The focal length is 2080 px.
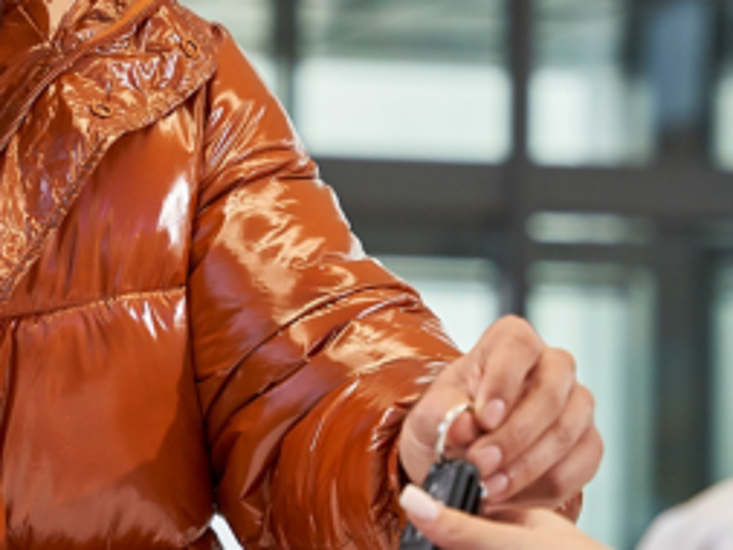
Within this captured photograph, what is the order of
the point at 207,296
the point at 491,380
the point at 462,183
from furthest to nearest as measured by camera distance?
the point at 462,183 > the point at 207,296 > the point at 491,380

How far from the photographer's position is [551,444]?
57.2 inches

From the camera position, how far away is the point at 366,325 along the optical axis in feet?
5.59

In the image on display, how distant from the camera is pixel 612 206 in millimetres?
6661

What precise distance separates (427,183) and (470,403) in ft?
16.5

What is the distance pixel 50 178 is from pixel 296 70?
15.6 ft

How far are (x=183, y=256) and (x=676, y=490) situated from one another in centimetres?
533

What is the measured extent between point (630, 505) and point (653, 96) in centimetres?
132

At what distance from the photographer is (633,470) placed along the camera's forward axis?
6.85 m

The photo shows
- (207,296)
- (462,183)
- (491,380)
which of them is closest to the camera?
(491,380)

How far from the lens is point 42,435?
164cm

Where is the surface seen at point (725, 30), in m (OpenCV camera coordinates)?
(1.15, -0.79, 6.83)

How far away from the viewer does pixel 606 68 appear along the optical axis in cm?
677

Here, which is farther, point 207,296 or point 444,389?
point 207,296

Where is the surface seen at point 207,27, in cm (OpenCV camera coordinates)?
(-14, -22, 183)

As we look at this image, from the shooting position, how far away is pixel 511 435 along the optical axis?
4.69 feet

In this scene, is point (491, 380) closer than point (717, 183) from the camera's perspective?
Yes

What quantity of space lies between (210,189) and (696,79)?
17.1 ft

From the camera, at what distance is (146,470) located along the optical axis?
5.50ft

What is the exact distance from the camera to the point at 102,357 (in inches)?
65.9

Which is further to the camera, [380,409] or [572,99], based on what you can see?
[572,99]

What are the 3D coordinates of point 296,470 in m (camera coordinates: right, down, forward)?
(-0.06, 0.15, 1.64)

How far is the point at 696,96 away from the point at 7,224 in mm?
5371
